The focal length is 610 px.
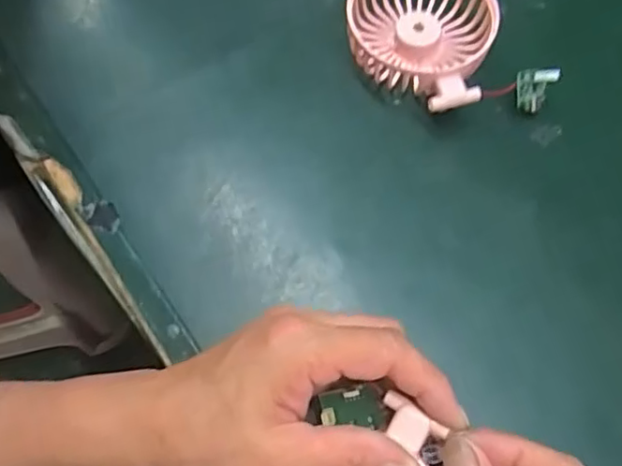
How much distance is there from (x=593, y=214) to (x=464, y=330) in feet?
0.346

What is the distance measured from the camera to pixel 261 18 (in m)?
0.393

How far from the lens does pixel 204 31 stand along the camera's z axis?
0.388 metres

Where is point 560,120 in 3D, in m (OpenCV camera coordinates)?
(0.152, -0.069, 0.363)

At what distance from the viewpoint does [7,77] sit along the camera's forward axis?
37.7cm

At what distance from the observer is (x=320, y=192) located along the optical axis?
34.0 cm

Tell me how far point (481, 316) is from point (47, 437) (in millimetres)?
211

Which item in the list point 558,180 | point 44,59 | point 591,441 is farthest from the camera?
point 44,59

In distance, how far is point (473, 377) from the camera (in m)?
0.309

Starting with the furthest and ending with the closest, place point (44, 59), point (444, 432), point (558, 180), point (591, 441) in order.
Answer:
1. point (44, 59)
2. point (558, 180)
3. point (591, 441)
4. point (444, 432)

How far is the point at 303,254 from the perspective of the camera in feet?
1.069

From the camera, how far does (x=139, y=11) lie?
0.401 metres

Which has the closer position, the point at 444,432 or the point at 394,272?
the point at 444,432

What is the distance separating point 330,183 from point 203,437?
16.1 centimetres

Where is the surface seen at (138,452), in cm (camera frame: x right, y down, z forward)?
(-6.8, 8.6, 24.2)

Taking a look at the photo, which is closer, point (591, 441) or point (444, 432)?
point (444, 432)

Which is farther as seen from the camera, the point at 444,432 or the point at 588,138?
the point at 588,138

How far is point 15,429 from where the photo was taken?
0.825ft

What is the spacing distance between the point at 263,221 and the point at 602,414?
0.204m

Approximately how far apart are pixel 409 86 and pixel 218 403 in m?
0.222

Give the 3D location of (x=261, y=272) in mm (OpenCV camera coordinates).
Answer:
(-26, 21, 323)

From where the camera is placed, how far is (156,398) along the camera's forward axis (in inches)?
9.54

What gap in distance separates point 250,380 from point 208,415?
0.021 metres
